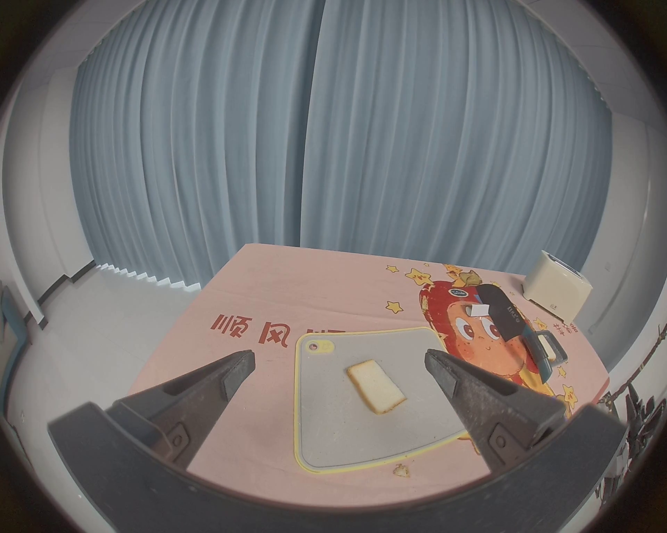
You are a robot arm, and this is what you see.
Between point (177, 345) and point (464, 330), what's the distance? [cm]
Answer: ~54.5 centimetres
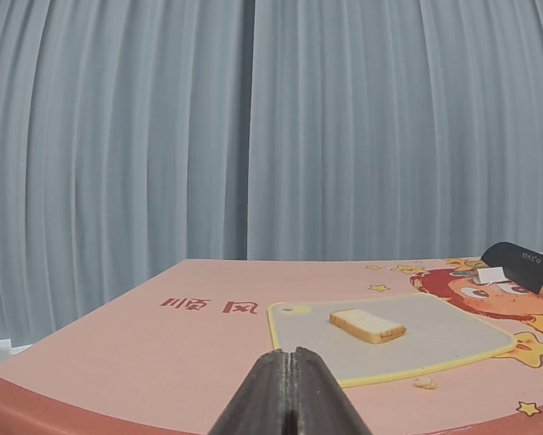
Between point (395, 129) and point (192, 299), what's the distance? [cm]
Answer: ~109.3 centimetres
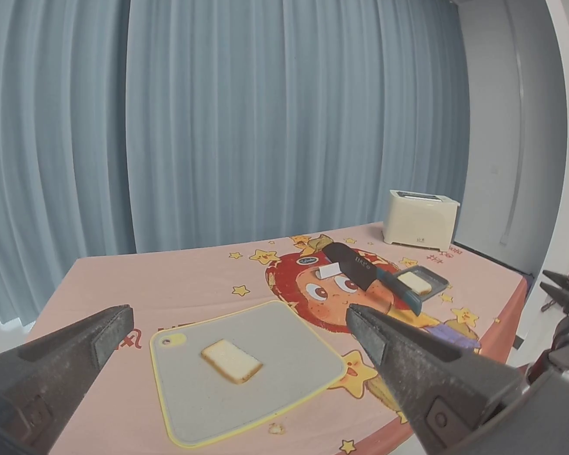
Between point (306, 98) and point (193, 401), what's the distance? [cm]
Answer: ~133.9 centimetres
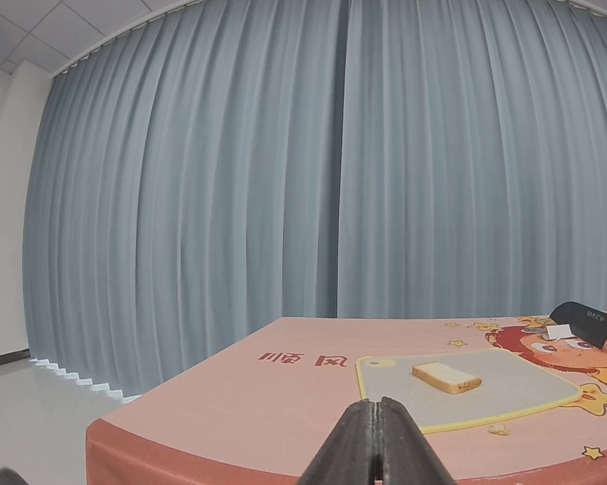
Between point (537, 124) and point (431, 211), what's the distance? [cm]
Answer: ~78.9 centimetres
